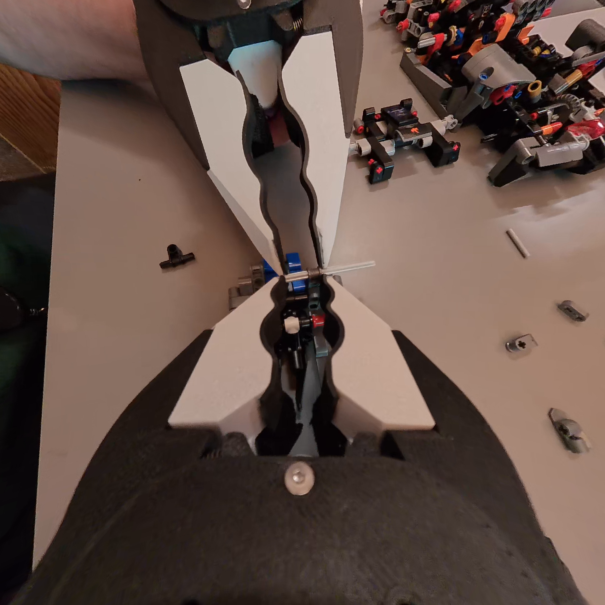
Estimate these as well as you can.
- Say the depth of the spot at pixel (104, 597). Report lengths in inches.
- 1.4 in
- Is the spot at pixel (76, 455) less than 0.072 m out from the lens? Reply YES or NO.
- NO
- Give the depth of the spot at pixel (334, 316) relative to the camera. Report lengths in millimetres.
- 101 mm
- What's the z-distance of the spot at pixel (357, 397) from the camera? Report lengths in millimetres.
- 69 mm
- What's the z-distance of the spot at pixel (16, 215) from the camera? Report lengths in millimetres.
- 268 mm
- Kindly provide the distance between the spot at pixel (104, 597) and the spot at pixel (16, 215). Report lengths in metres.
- 0.382 m
